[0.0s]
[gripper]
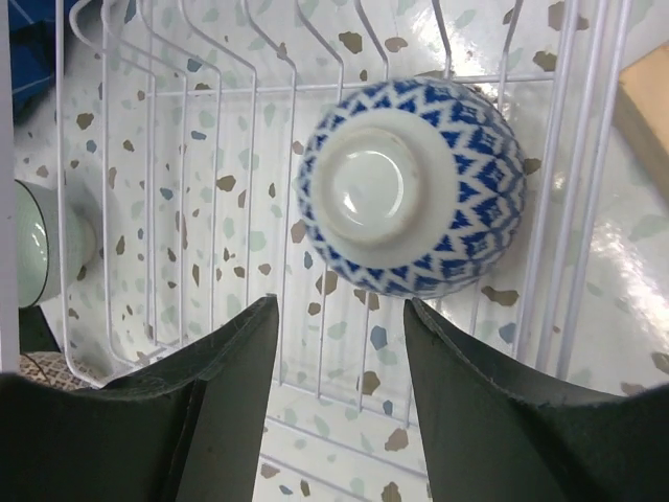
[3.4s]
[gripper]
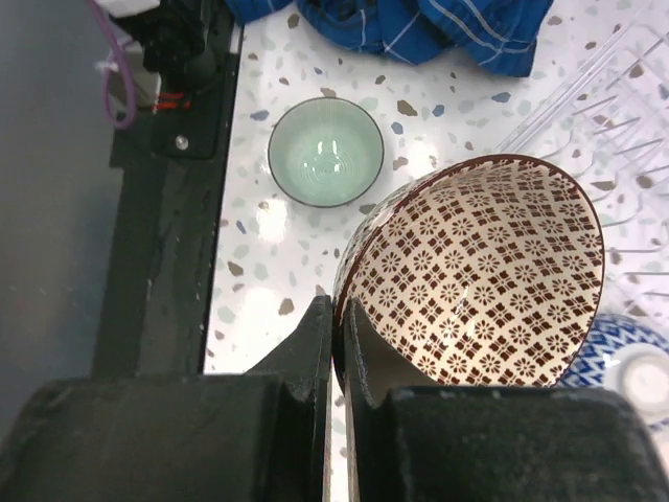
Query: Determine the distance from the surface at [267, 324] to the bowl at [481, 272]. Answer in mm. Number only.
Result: 299
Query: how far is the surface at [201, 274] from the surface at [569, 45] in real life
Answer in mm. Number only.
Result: 493
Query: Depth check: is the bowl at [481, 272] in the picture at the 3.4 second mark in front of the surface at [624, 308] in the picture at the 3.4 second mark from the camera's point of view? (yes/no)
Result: Yes.
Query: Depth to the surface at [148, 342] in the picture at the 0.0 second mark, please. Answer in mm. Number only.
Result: 370
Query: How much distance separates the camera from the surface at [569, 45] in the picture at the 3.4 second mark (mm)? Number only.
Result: 471
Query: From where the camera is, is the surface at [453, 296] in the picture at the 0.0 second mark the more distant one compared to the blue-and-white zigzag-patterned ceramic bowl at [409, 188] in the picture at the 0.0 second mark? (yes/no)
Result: Yes.
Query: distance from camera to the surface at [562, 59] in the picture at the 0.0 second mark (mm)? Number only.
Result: 202
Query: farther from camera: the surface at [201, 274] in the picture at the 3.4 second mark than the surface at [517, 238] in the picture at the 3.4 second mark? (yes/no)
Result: Yes.
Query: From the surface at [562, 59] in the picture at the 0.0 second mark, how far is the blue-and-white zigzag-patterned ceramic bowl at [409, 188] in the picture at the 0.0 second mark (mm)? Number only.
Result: 124
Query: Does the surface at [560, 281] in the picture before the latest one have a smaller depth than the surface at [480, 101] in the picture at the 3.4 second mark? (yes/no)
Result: Yes.
